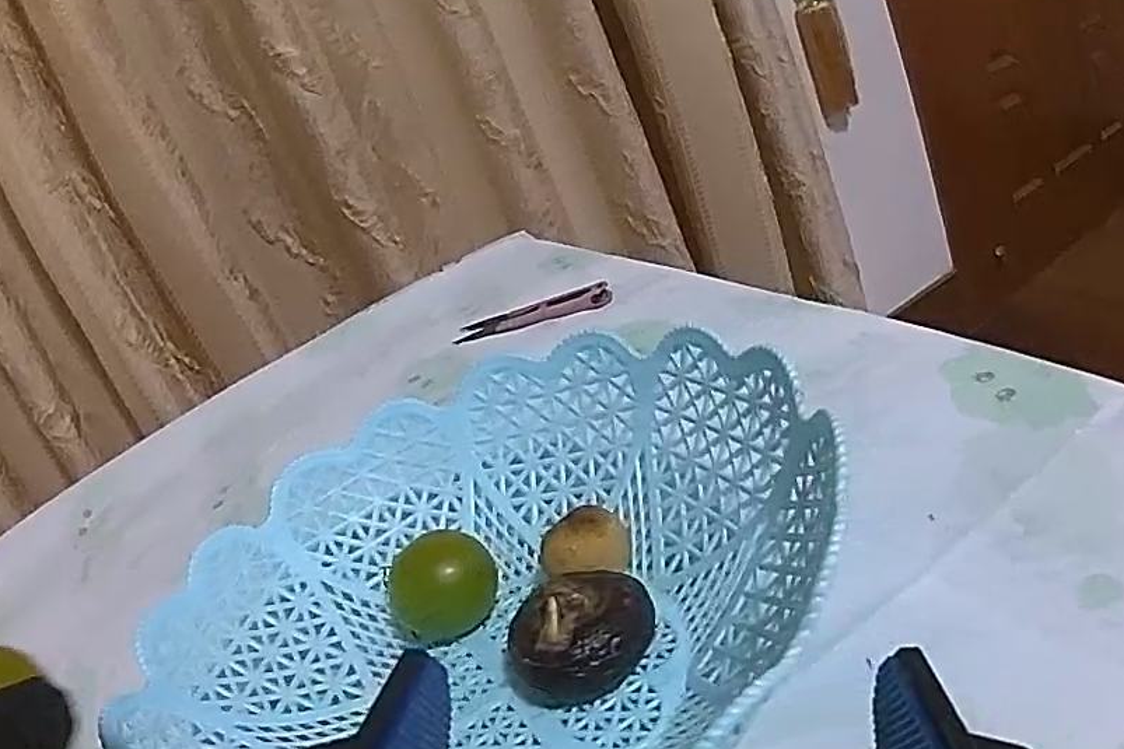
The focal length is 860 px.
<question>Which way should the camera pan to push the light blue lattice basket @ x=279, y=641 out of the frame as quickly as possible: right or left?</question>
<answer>Right</answer>
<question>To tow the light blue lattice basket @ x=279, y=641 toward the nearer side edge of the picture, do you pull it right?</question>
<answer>No</answer>
